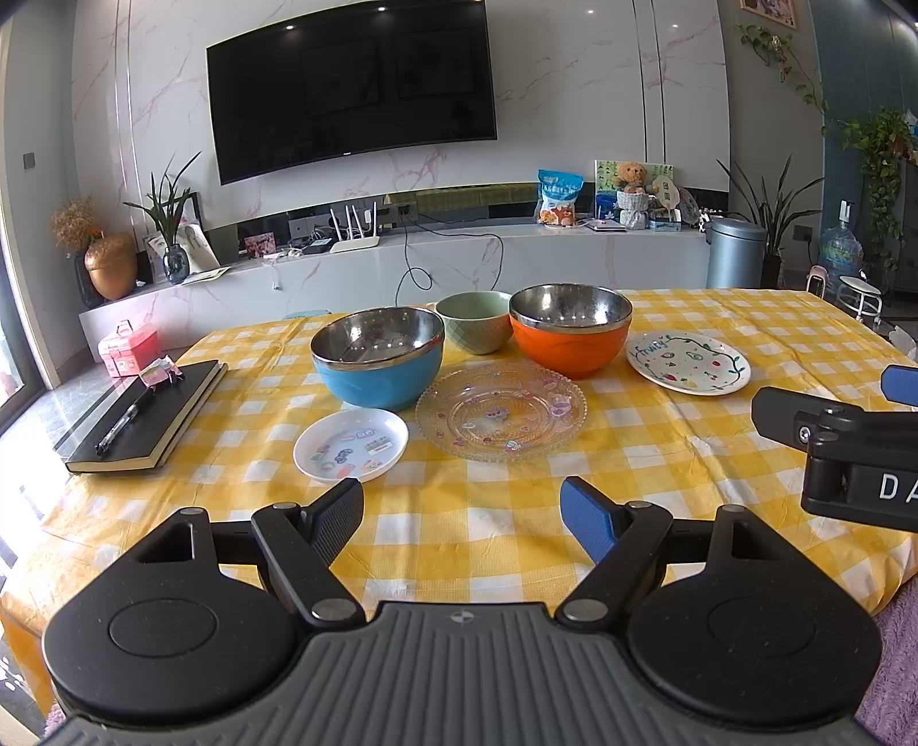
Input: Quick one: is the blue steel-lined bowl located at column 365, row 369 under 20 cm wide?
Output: yes
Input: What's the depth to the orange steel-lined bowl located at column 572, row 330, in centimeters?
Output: 36.0
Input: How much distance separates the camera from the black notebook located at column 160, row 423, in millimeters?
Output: 361
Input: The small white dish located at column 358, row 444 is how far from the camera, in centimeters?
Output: 34.8
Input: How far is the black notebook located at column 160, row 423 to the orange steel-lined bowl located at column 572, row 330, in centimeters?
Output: 41.3
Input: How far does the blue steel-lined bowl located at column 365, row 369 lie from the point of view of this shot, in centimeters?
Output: 33.4
